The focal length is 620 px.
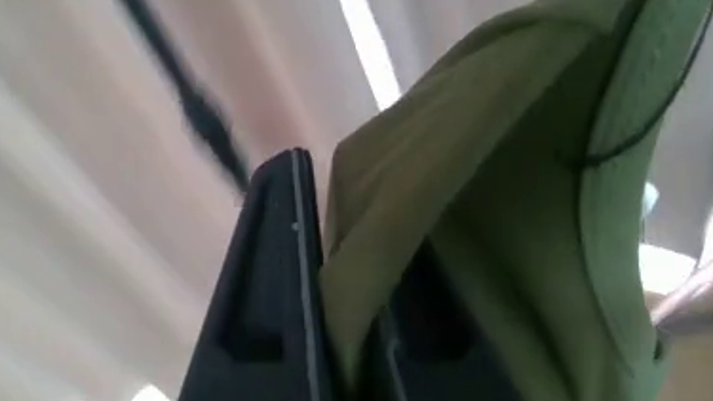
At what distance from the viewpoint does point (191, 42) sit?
0.682 metres

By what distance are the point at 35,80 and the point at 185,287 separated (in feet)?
1.406

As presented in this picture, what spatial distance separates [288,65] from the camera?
74.6 centimetres

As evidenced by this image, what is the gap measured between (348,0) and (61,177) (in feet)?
1.390

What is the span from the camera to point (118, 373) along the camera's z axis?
1188 millimetres

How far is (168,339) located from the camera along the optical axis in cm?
112.8

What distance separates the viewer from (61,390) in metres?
1.200

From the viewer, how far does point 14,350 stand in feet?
3.465

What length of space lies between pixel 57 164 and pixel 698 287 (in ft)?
3.456

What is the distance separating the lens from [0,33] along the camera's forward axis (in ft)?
1.997

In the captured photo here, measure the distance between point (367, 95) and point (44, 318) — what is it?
680 mm

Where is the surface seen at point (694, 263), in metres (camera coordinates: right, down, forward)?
(0.581, 0.109, 1.167)

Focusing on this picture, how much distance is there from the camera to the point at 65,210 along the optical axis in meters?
0.835

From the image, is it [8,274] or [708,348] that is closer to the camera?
[8,274]

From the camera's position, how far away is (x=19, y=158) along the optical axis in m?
0.747

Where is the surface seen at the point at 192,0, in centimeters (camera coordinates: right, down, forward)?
(-17.8, -21.6, 65.6)

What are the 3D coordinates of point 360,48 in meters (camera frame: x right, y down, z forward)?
(0.001, -0.168, 0.695)

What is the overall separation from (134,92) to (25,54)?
0.443 feet

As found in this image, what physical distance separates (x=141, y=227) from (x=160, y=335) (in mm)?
343
